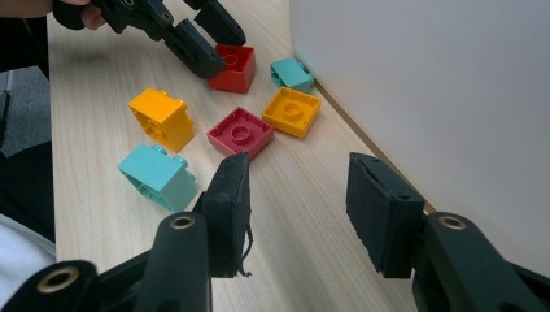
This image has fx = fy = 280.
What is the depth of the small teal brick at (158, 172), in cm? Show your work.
Actual size ≈ 4.3 cm
Edge pixels: (135, 149), (189, 203)
Size in pixels = sqrt((189 - 135)^2 + (203 - 149)^2) = 76 px
Depth = focal length * actual size / size in pixels = 280 * 4.3 / 76 = 15.8 cm
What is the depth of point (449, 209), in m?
0.142
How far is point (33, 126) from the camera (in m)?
1.074
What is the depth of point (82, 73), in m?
0.247
